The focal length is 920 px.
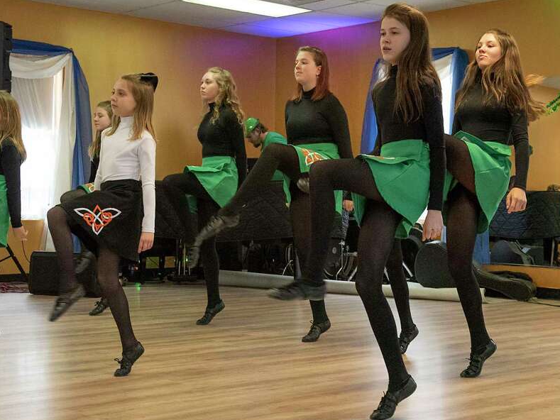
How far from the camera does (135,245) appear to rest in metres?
3.89

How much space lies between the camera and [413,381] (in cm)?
312

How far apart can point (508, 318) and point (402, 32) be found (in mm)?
3579

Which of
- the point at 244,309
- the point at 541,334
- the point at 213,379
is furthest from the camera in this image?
the point at 244,309

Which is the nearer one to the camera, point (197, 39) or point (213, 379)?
point (213, 379)

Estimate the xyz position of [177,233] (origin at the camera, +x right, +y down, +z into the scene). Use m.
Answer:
(-0.81, 0.19, 7.20)

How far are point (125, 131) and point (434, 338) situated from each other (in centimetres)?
225

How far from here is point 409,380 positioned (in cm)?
315

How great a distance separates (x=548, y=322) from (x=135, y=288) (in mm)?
3692

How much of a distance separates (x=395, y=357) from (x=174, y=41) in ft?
24.9

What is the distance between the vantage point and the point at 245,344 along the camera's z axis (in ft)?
16.0

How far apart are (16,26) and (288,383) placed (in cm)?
629

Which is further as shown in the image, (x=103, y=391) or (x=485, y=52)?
(x=485, y=52)

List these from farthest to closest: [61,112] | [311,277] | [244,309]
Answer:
[61,112]
[244,309]
[311,277]

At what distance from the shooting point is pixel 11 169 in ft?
14.2

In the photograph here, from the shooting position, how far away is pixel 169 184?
17.7 feet

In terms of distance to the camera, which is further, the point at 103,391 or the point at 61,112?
the point at 61,112

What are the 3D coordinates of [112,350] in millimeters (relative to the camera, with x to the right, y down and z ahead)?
(-843, 705, 4581)

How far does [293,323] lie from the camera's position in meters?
5.84

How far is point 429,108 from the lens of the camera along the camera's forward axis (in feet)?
10.5

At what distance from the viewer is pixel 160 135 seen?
10068 mm

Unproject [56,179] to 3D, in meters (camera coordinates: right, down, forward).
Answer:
(-2.24, -0.30, 9.14)

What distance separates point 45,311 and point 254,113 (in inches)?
205
